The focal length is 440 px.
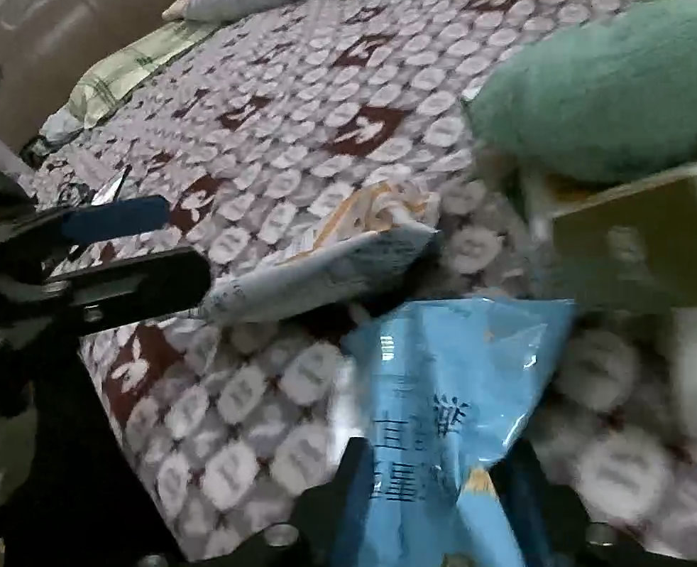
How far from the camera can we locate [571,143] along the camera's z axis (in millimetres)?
101

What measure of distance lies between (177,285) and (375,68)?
0.304m

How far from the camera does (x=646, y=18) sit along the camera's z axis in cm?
7.3

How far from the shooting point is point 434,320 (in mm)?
116

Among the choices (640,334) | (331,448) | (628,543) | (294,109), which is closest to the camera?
(628,543)

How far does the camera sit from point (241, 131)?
0.386 m

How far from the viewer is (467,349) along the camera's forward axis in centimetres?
10.7

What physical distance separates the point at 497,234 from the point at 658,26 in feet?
0.383

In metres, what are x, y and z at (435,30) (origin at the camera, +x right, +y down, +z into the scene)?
(0.069, -0.238, 0.356)

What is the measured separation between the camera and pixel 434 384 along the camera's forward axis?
0.105 metres

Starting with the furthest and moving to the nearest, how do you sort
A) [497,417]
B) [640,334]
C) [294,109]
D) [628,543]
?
[294,109]
[640,334]
[497,417]
[628,543]

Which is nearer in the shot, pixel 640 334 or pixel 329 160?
pixel 640 334

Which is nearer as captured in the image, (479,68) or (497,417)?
(497,417)

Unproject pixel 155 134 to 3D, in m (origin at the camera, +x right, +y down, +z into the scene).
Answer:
(-0.284, -0.218, 0.565)

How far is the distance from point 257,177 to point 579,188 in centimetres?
23.5

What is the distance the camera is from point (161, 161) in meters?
0.461

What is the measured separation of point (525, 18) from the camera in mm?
311

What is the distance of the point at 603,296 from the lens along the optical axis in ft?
0.303

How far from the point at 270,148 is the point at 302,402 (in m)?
0.229

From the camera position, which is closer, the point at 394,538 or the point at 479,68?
the point at 394,538

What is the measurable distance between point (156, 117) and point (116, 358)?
52.5 cm

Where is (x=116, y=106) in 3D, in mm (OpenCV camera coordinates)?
(-635, -480, 987)

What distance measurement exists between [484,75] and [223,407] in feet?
0.881
